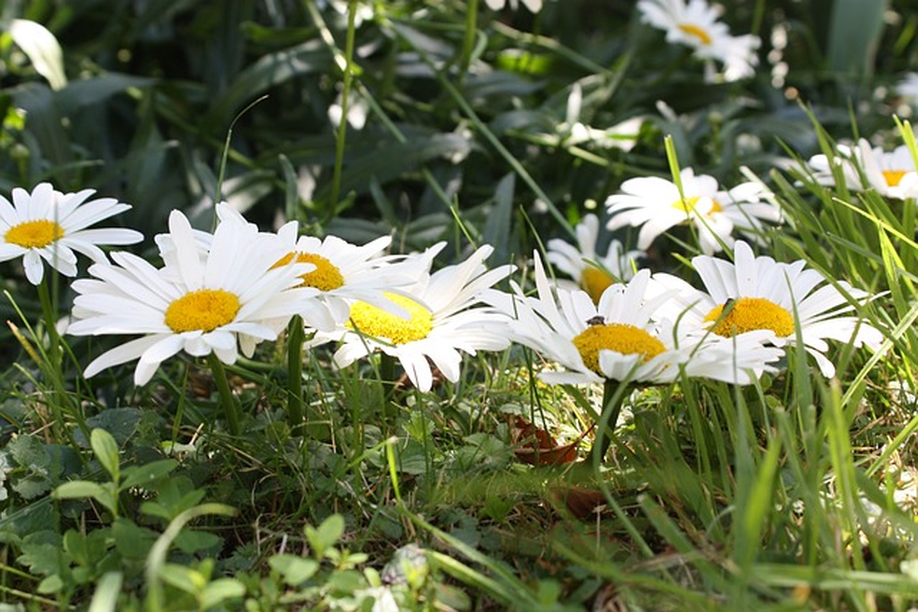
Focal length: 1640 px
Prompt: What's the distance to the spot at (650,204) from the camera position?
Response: Approx. 58.4 cm

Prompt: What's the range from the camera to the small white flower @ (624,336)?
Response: Approx. 43.7 cm

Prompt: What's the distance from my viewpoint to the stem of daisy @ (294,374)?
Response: Approx. 46.5 cm

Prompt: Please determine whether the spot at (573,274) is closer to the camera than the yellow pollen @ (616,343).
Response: No

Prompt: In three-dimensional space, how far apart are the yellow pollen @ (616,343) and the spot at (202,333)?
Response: Approx. 10.8 cm

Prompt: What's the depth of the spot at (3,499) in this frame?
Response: Approx. 44.5 cm

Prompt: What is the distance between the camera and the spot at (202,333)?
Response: Approx. 41.9 cm

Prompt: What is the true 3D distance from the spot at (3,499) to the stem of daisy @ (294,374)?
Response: Approx. 8.6 cm

